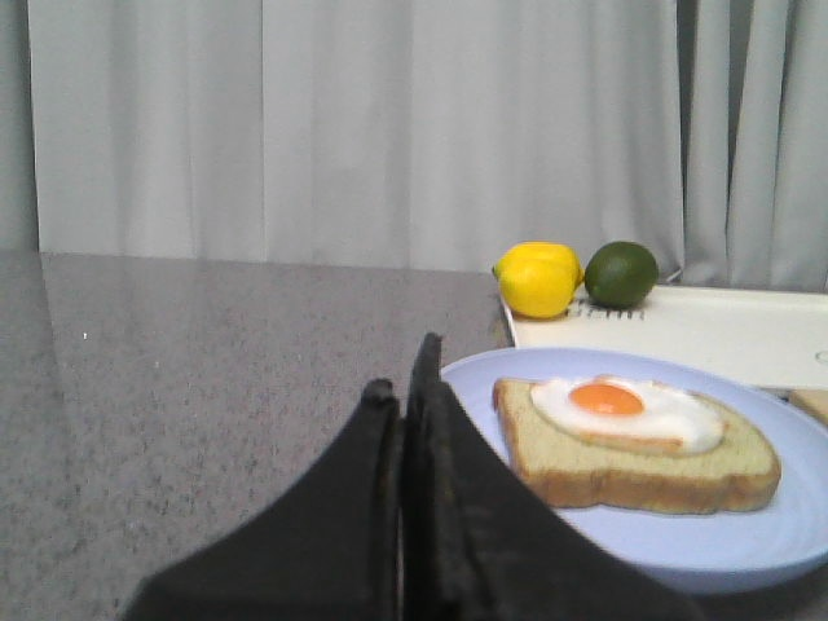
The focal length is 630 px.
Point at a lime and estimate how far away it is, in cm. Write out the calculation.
Position in the image: (622, 272)
Endpoints: (587, 269), (657, 280)
Apparent size = √((657 - 587)² + (280 - 269)²) = 71 px
Actual size ≈ 7.0 cm
Distance = focal length · actual size / apparent size = 630 · 7.0 / 71 = 62.1 cm
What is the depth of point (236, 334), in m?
0.555
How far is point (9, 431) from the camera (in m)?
0.378
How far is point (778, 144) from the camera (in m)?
0.762
